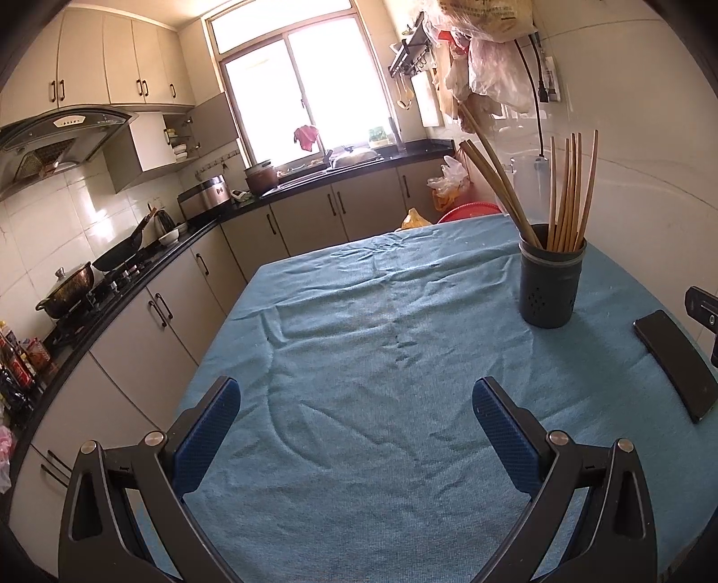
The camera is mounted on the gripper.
Relative to the camera, the spot at pixel column 304, row 205 sits at a depth of 1.47 meters.
The depth at the spot at pixel column 410, row 78 is 1.37 meters.
From where the picture was taken, the spot at pixel column 170, row 184 is about 1.70 meters away.
